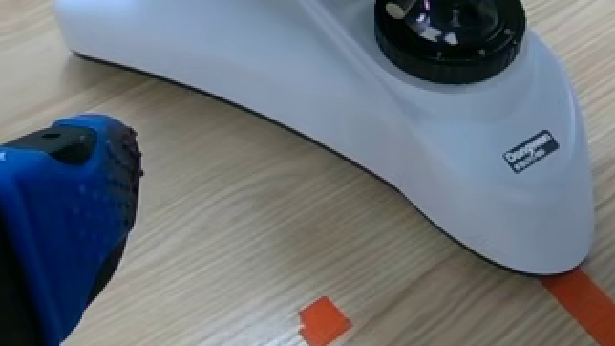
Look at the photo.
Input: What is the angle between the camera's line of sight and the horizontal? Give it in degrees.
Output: 54
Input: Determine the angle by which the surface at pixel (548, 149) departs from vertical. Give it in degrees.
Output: 67
